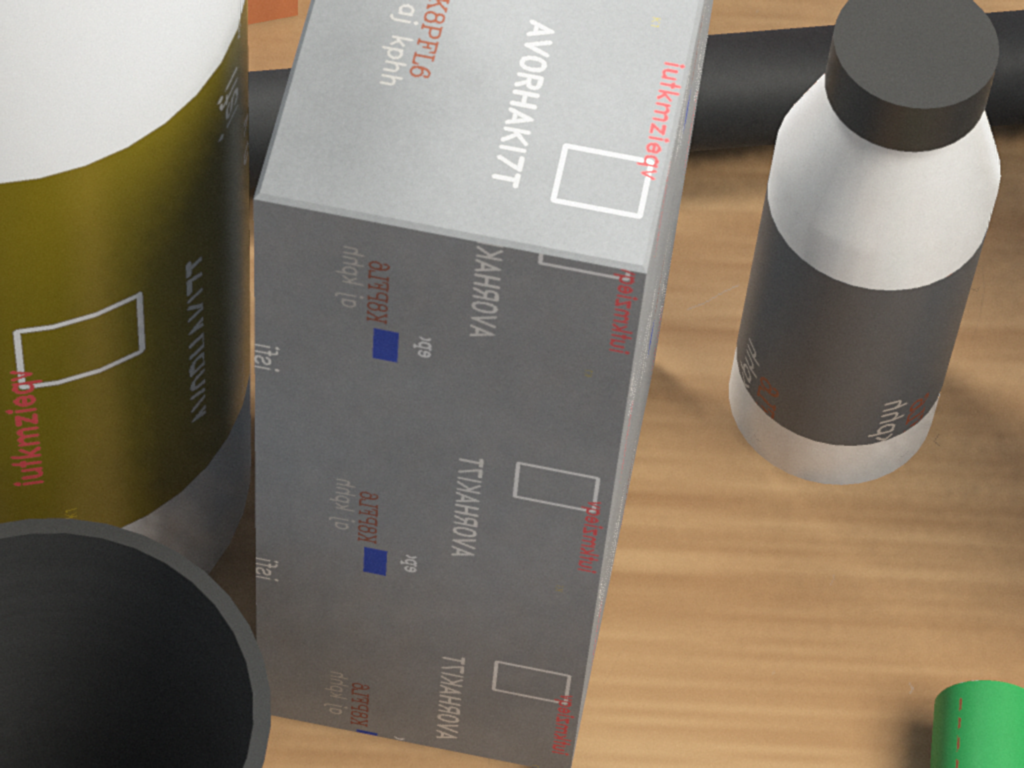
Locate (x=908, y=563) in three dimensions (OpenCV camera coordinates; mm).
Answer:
(80, 36, 726)

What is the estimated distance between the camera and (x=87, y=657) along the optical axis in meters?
0.657

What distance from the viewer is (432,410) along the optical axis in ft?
1.958

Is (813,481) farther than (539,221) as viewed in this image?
Yes

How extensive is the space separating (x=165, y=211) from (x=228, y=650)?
80 mm

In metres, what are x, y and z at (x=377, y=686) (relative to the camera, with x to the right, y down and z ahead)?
(-0.025, 0.057, 0.680)

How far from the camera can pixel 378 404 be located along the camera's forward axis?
599mm

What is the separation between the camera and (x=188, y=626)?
0.636 metres

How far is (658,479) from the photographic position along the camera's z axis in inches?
28.87

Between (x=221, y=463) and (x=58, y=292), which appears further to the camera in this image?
(x=221, y=463)

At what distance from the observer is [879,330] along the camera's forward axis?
2.256 ft

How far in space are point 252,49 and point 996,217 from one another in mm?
166

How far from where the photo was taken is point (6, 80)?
0.553 metres

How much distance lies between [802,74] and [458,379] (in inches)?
7.83

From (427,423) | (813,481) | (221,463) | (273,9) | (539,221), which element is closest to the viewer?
(539,221)

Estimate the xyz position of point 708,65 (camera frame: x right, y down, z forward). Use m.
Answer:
(0.042, -0.067, 0.760)

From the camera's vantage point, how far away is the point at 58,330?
0.612 metres

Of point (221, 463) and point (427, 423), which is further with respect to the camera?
point (221, 463)

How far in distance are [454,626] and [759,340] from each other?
9.8 cm

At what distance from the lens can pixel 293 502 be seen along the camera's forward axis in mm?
630

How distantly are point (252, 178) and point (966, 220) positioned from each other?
0.535 ft

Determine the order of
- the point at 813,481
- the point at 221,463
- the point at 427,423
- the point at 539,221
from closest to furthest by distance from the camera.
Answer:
the point at 539,221 → the point at 427,423 → the point at 221,463 → the point at 813,481

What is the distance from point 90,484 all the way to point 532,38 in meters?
0.135
